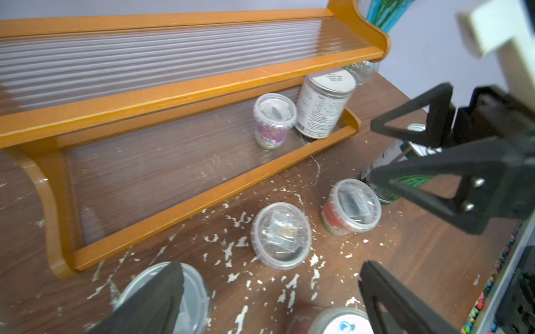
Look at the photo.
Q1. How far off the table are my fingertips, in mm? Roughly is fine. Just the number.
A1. 170

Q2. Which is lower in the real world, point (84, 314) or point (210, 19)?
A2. point (84, 314)

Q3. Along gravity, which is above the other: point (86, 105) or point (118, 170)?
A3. point (86, 105)

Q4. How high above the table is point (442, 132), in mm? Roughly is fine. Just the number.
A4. 166

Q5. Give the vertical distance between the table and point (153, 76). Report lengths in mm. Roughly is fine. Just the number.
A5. 149

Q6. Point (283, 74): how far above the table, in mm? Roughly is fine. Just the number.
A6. 154

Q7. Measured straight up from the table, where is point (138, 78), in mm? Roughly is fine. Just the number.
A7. 149

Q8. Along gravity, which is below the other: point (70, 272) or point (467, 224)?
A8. point (70, 272)

